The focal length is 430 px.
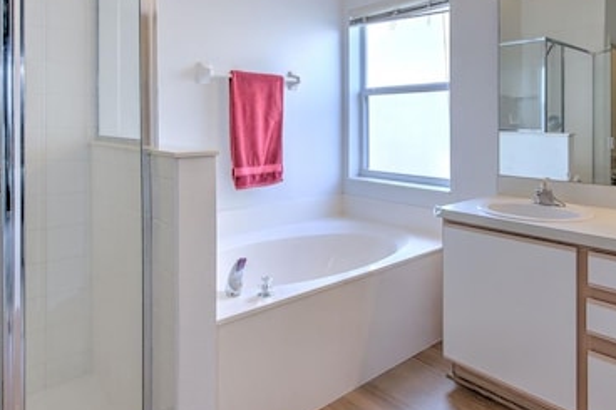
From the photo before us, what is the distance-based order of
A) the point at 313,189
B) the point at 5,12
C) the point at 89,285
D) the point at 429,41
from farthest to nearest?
the point at 313,189 → the point at 429,41 → the point at 89,285 → the point at 5,12

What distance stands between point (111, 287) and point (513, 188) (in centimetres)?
193

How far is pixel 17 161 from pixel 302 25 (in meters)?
1.89

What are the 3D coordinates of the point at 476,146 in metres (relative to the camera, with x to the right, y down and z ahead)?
(0.97, -0.34, 2.34)

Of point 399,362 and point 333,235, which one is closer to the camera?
point 399,362

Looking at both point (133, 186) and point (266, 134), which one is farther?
point (266, 134)

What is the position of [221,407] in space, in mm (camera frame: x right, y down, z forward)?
(-282, 700, 1712)

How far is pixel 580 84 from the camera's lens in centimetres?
187

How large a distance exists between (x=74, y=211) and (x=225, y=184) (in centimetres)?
92

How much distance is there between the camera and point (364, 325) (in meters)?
2.12

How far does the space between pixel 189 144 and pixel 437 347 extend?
5.89 ft

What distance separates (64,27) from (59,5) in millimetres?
92

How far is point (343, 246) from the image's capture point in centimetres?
292

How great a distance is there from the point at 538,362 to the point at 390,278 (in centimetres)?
76

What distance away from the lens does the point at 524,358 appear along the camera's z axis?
1.71 meters

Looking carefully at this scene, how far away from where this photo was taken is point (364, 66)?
122 inches

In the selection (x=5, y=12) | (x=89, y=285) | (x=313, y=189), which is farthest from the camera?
(x=313, y=189)

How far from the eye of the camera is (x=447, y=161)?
2662 mm

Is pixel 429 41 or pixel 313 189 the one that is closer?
pixel 429 41

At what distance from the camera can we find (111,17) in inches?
74.1

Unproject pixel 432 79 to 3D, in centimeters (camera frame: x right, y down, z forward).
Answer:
(84, -84, 269)

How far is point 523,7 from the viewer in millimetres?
1991

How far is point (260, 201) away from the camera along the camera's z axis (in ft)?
9.51
